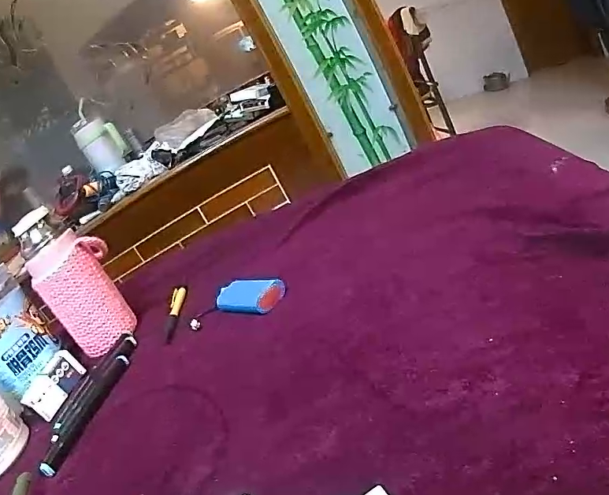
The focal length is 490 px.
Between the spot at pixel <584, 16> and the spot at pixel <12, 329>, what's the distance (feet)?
The distance of the spot at pixel <584, 16> from the spot at pixel <12, 329> is about 10.2 feet.

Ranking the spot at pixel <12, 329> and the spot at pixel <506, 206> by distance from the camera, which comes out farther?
Comparing the spot at pixel <506, 206> and the spot at pixel <12, 329>, the more distant object is the spot at pixel <12, 329>.

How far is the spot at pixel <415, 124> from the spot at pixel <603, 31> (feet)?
Taking depth into account, the spot at pixel <415, 124> and the spot at pixel <603, 31> are 7.0 feet apart.

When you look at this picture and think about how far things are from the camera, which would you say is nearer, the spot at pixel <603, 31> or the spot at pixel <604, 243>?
Weighing the spot at pixel <603, 31> against the spot at pixel <604, 243> for camera distance, the nearer is the spot at pixel <604, 243>.

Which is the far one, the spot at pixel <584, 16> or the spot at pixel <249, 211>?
Between the spot at pixel <584, 16> and the spot at pixel <249, 211>, the one lying at greater depth is the spot at pixel <584, 16>.

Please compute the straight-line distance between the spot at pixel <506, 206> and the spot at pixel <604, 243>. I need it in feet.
The distance separating the spot at pixel <506, 206> and the spot at pixel <604, 243> is roughly 0.4 feet.

